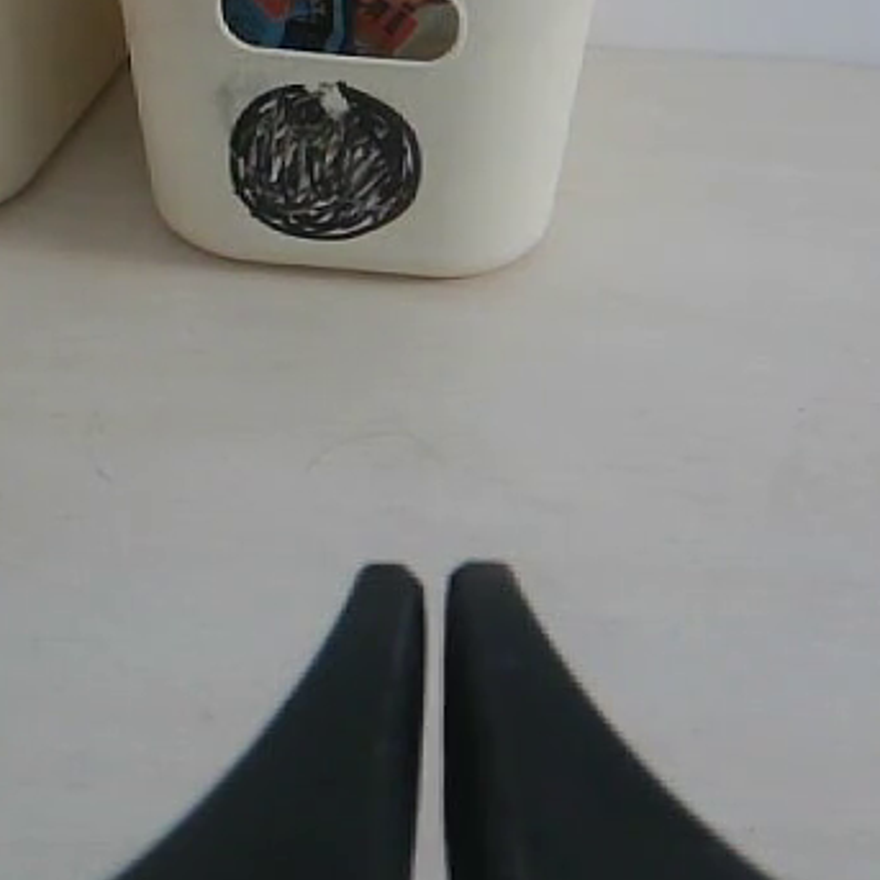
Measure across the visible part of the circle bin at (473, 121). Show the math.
Actual span ≈ 15.7 cm
Edges: (126, 14), (591, 14)
Span in pixels = 591 − 126 = 465 px
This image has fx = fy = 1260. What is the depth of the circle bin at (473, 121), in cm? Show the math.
Depth = focal length × actual span ÷ span in pixels = 1260 × 15.7 ÷ 465 = 42.5 cm
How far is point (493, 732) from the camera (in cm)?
8.5
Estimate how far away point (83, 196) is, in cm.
51.3
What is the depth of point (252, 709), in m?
0.32
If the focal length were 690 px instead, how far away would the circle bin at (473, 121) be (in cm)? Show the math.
Depth = focal length × actual span ÷ span in pixels = 690 × 15.7 ÷ 465 = 23.3 cm
